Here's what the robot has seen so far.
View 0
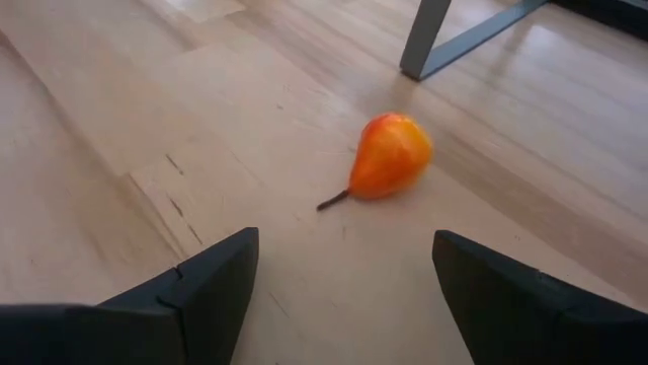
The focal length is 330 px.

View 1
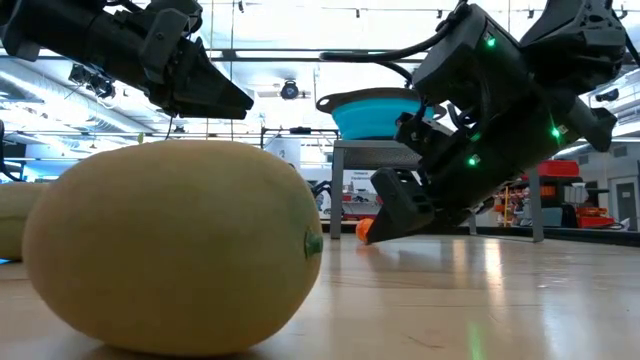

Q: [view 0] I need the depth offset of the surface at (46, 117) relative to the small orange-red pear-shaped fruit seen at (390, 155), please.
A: ~25 millimeters
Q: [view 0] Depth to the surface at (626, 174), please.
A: ~169 millimeters
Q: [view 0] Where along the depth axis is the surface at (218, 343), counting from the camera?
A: ~76 millimeters
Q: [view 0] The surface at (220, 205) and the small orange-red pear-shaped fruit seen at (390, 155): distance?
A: ~68 millimeters
